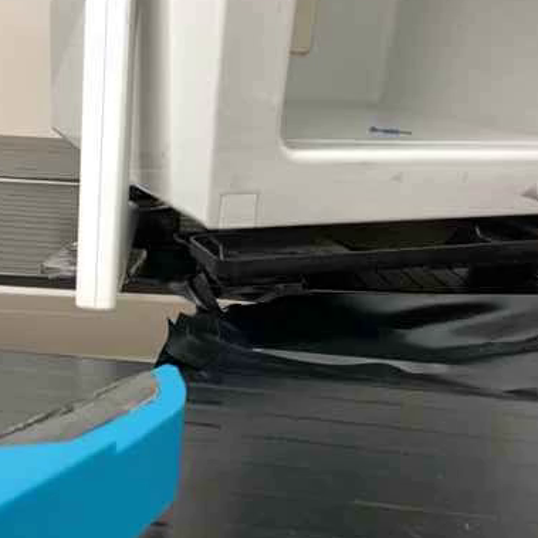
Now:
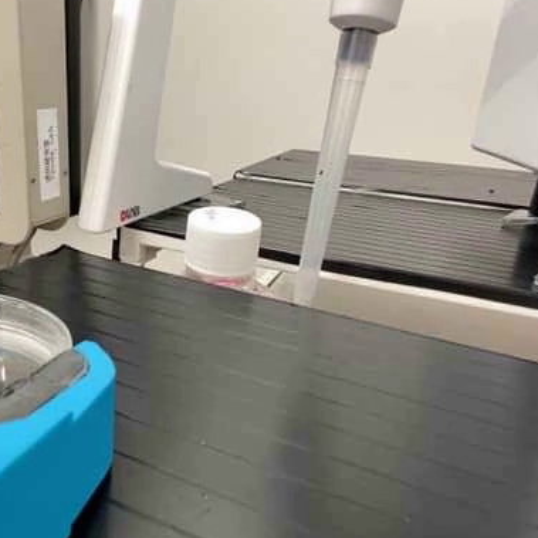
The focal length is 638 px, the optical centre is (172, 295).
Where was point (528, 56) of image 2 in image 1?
[63, 43]
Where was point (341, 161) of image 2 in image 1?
out of view
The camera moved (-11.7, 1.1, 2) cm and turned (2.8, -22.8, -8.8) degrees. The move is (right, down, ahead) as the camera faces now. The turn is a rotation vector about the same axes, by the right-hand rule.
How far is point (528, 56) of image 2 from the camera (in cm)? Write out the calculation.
In image 1: (63, 43)
Lens distortion: small
Corrected for the turn = (63, 43) rotated by (-2.8, 22.8, 8.8) degrees = (358, 79)
Shift in x = 358 - 528 = -170 px
Pixels from centre = 358 - 172 = 186 px
Depth = (focal length × move right - pixels from centre × move ahead) / shift = (638 × (-11.7) - 186 × 2) / (-170) = (-7464.6 - 372) / (-170) = -7836.6 / (-170) = 46.1 cm
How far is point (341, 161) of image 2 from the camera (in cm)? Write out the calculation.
In image 1: out of view, so can't triangulate
Depth by eye ≈ 33.1 cm
